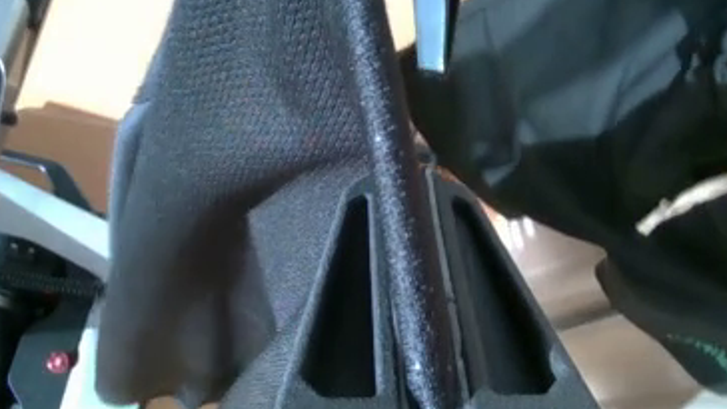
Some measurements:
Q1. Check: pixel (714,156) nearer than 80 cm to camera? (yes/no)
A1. Yes.

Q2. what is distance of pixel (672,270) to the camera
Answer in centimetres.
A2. 62

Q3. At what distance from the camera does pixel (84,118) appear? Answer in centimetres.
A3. 126

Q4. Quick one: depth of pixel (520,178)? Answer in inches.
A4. 26

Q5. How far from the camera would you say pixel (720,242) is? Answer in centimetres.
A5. 58

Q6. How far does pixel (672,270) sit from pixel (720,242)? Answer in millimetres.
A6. 53

